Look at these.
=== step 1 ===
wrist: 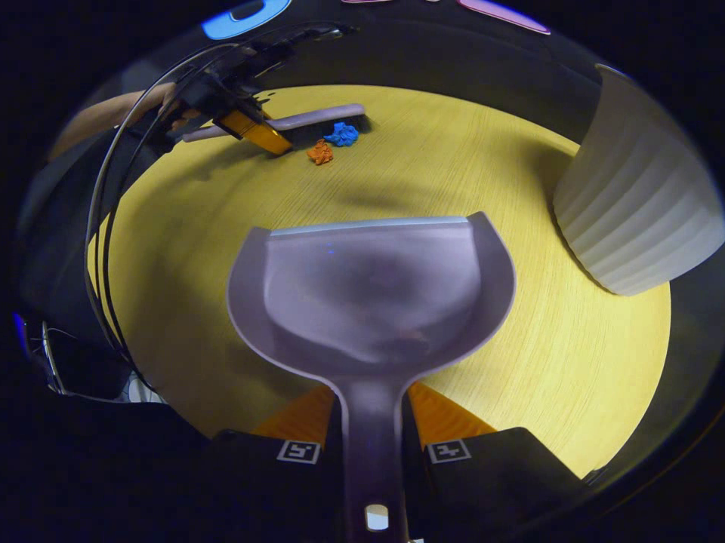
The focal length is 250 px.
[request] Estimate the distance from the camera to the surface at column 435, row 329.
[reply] Approx. 15.2 cm
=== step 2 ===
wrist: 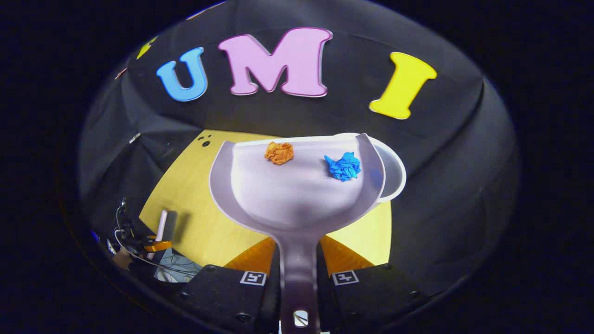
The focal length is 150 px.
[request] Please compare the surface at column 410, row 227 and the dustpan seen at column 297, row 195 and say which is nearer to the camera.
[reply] The dustpan seen at column 297, row 195
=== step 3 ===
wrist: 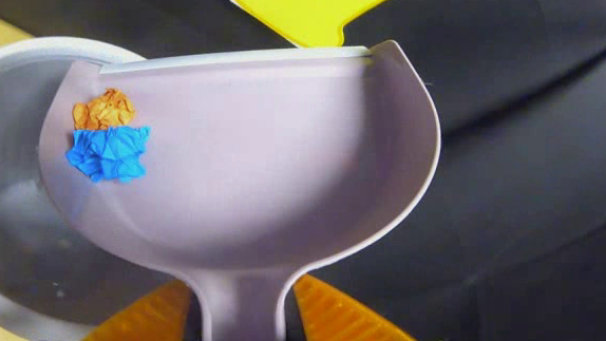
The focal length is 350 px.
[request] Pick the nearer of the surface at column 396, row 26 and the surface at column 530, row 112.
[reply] The surface at column 396, row 26
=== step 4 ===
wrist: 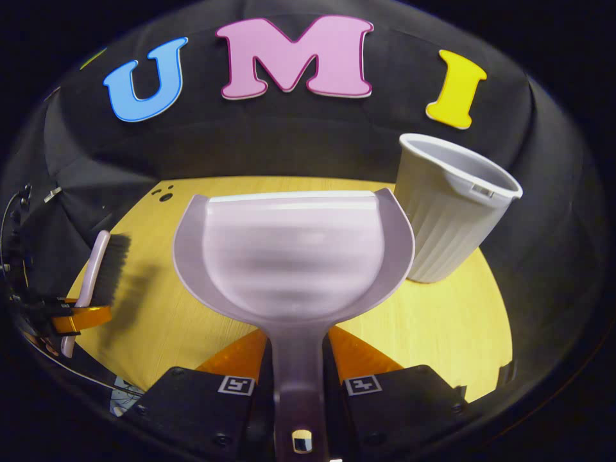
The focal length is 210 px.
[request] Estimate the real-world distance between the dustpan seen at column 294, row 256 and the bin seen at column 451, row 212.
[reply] Approx. 19.4 cm
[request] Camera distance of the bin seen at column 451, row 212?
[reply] Approx. 20.2 cm
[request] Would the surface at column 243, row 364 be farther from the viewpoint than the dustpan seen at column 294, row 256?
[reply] No
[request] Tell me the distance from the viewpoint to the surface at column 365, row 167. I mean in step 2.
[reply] Approx. 16.6 cm
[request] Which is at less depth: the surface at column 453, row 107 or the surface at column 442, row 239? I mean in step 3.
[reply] The surface at column 453, row 107
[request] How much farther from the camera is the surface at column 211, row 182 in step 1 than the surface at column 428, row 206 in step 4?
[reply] 6.7 cm
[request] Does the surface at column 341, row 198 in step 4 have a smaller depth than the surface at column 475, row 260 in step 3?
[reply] Yes
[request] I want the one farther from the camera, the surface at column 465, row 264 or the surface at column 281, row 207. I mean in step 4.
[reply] The surface at column 465, row 264
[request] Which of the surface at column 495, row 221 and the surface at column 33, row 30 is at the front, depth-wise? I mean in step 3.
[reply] The surface at column 33, row 30
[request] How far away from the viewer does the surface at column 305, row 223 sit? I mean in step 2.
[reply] Approx. 14.8 cm
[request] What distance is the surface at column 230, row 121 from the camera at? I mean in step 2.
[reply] Approx. 65.8 cm
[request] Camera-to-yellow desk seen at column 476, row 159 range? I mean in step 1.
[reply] Approx. 25.4 cm
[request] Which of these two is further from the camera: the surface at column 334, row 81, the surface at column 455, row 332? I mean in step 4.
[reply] The surface at column 334, row 81
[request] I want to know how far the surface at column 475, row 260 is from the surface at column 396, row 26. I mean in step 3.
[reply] Approx. 68.8 cm
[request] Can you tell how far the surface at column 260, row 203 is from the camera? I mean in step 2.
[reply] Approx. 16.1 cm
